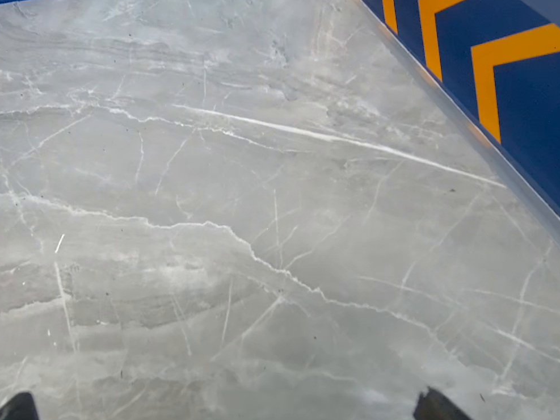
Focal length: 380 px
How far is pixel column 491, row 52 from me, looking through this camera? 342 mm.
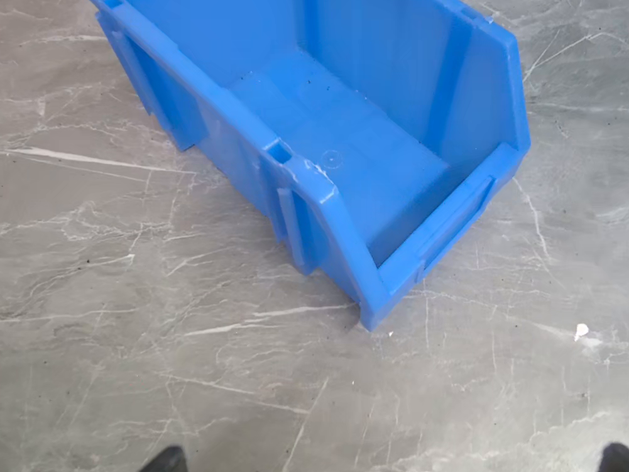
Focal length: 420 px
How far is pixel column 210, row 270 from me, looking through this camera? 293 mm.
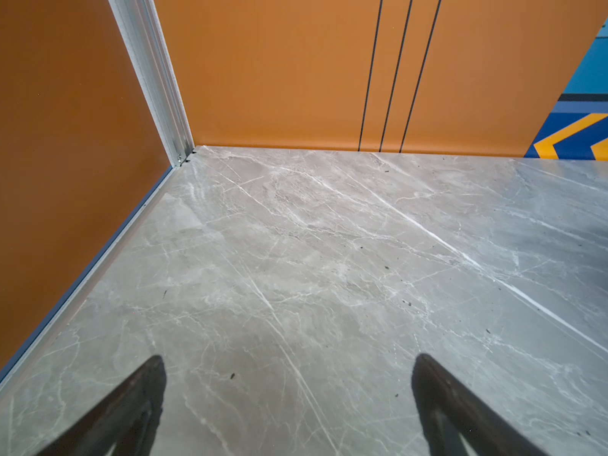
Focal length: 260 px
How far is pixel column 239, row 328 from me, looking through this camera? 222 mm.
